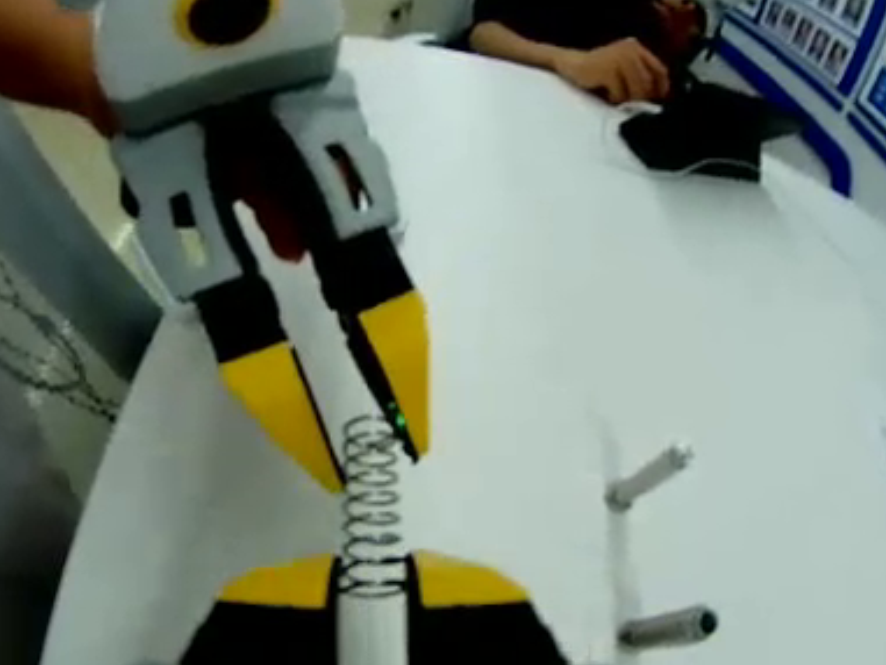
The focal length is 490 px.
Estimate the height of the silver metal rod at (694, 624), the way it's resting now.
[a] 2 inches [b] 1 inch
[a]
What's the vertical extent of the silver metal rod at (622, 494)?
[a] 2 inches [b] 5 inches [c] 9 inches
[a]
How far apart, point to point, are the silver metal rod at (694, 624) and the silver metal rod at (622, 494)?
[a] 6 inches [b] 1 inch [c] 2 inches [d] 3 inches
[d]
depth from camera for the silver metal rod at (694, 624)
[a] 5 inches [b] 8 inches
[a]
